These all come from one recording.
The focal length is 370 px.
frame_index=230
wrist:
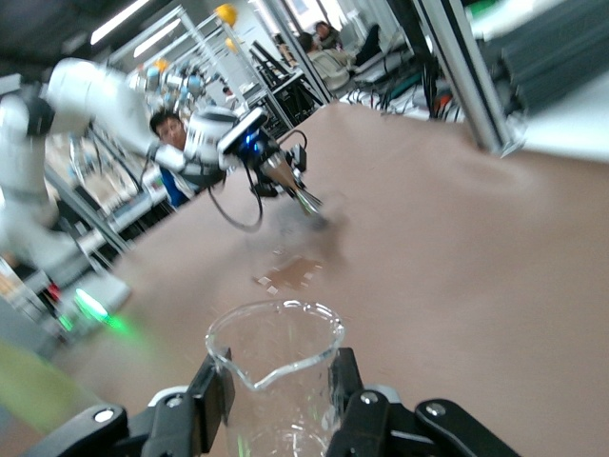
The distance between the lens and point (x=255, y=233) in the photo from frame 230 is 89 cm.
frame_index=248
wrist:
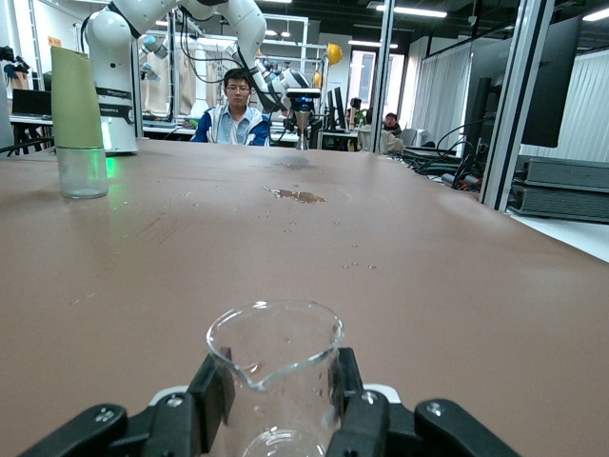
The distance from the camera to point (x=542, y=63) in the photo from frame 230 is 57 cm.
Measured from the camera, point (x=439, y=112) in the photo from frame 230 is 83 cm away.
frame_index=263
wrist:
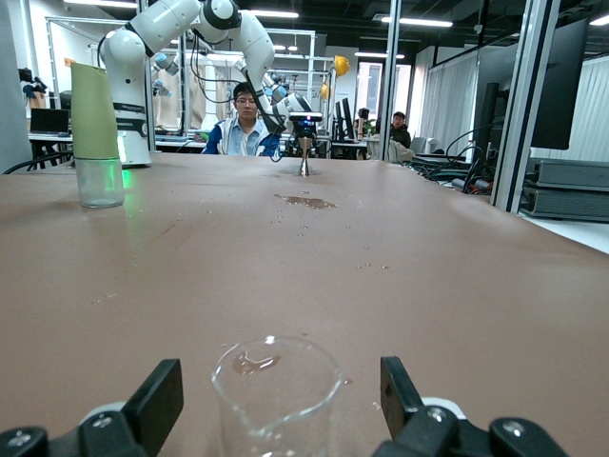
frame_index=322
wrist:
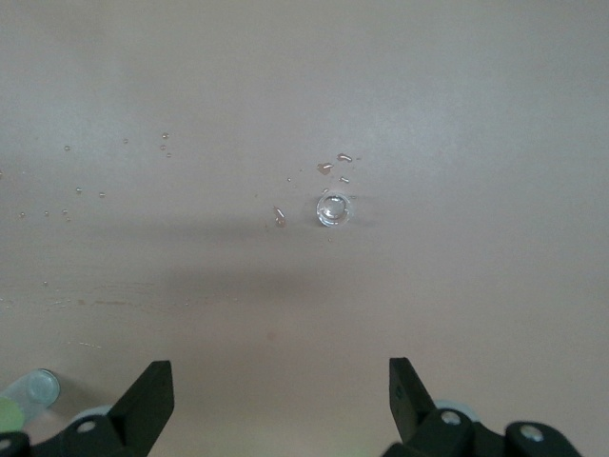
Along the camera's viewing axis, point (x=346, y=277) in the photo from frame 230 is 54 cm out.
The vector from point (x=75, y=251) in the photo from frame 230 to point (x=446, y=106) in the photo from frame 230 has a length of 104 cm.
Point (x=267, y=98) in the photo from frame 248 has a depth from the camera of 111 cm.
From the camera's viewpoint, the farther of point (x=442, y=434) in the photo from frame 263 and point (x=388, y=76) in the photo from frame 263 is point (x=388, y=76) in the photo from frame 263.
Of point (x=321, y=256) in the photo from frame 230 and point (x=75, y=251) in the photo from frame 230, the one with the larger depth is point (x=75, y=251) in the photo from frame 230.
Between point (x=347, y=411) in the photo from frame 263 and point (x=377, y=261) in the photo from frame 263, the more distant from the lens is point (x=377, y=261) in the photo from frame 263.
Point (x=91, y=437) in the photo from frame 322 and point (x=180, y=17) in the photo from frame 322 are 62 cm apart.
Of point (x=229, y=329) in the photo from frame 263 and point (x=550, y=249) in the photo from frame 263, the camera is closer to point (x=229, y=329) in the photo from frame 263.
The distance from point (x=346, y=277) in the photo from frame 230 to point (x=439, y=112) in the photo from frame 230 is 51 cm.
